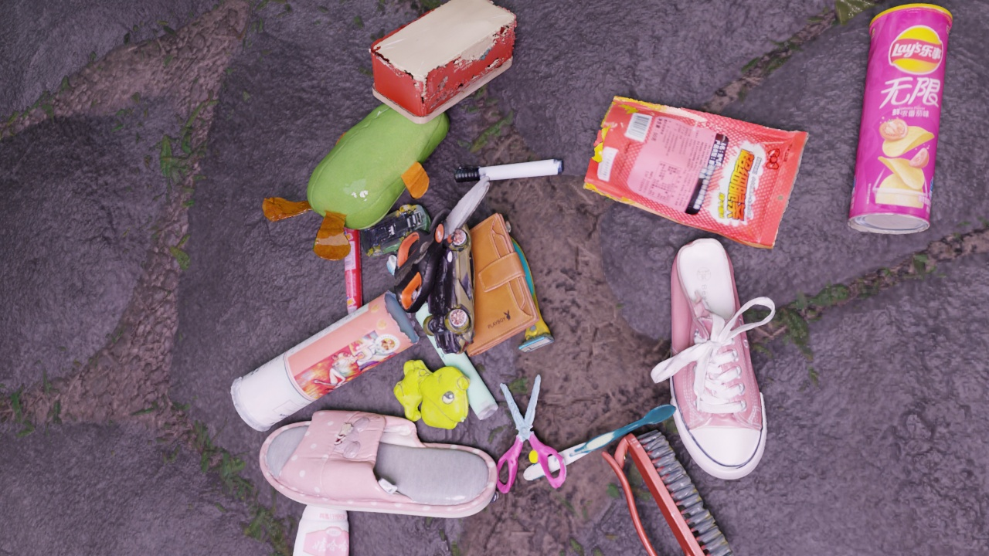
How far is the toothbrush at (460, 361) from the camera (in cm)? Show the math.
Opposite edges: (390, 255), (490, 416)
True span parallel to the image plane: about 21.7 cm
Span in pixels = sqrt((490 - 390)^2 + (416 - 255)^2) = 190 px
Focal length: about 710 px
Distance from the camera = focal length * true span / span in pixels = 710 * 21.7 / 190 = 81.1 cm
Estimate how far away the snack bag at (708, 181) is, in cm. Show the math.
Opposite edges: (594, 140), (790, 194)
True span parallel to the image plane: about 21.4 cm
Span in pixels = sqrt((790 - 594)^2 + (194 - 140)^2) = 203 px
Distance from the camera = focal length * true span / span in pixels = 710 * 21.4 / 203 = 74.8 cm
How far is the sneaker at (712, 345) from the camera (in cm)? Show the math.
Opposite edges: (720, 243), (703, 470)
True span parallel to the image plane: about 22.2 cm
Span in pixels = sqrt((720 - 703)^2 + (470 - 243)^2) = 228 px
Distance from the camera = focal length * true span / span in pixels = 710 * 22.2 / 228 = 69.1 cm
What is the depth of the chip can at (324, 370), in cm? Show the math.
Opposite edges: (237, 412), (406, 315)
True span parallel to the image plane: about 22.5 cm
Span in pixels = sqrt((406 - 237)^2 + (412 - 315)^2) = 195 px
Distance from the camera = focal length * true span / span in pixels = 710 * 22.5 / 195 = 81.9 cm
